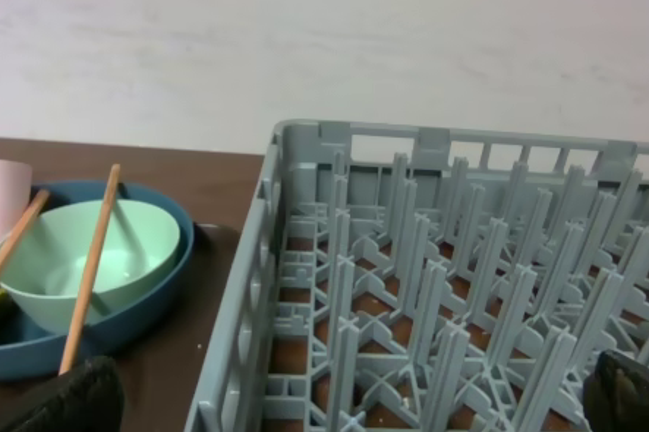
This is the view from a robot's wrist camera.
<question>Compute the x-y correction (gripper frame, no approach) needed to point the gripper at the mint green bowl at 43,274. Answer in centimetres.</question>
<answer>Move the gripper 22.5 cm to the left and 10.8 cm down.</answer>
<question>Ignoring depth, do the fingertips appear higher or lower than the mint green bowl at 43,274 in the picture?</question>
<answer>The fingertips are lower in the picture.</answer>
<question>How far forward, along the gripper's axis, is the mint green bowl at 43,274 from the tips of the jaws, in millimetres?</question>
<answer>227 mm forward.</answer>
